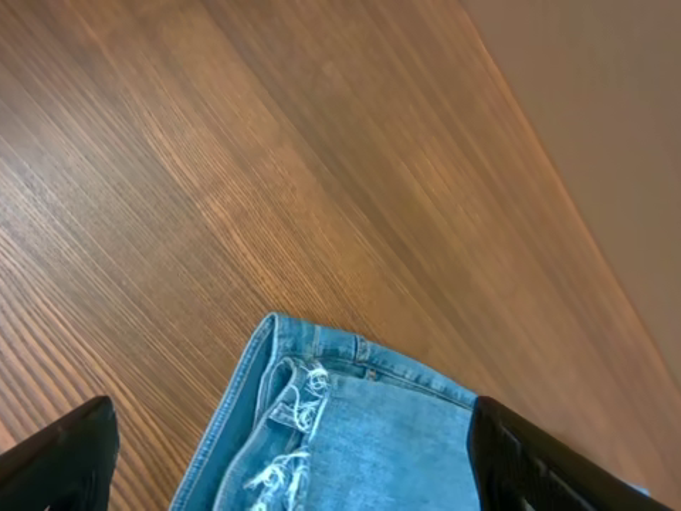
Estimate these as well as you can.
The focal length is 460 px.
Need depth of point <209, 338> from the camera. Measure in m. Close to 0.334 m.
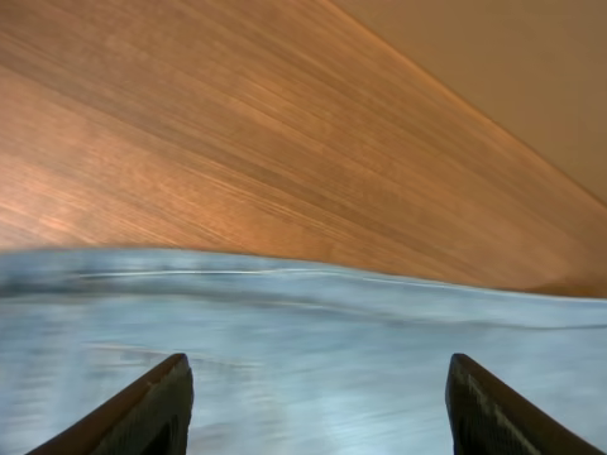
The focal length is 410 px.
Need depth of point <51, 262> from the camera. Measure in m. Close to 0.311 m.
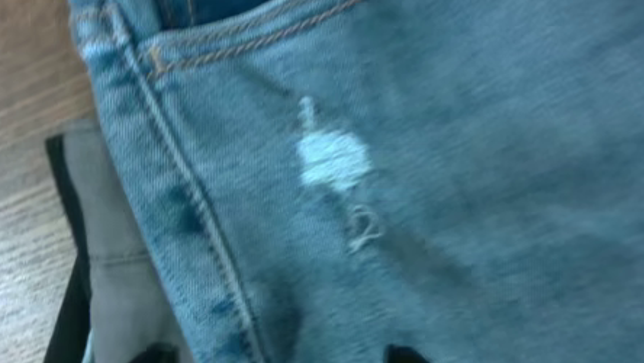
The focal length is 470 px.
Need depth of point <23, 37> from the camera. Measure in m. Close to 0.147 m.
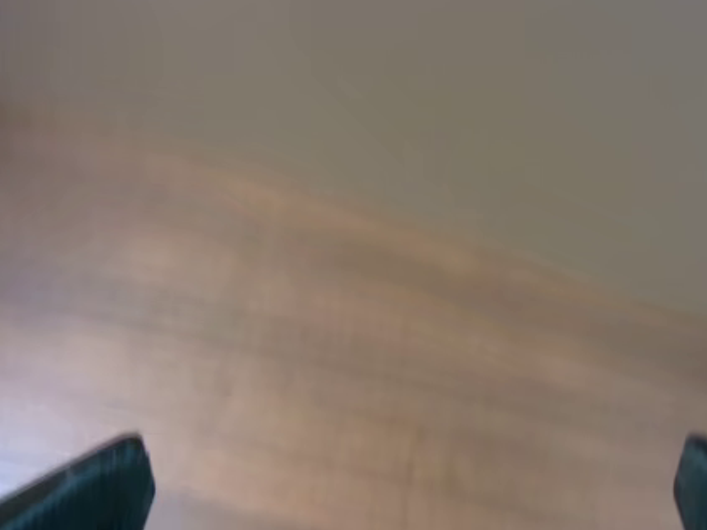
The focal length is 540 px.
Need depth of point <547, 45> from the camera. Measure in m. Close to 0.502 m.
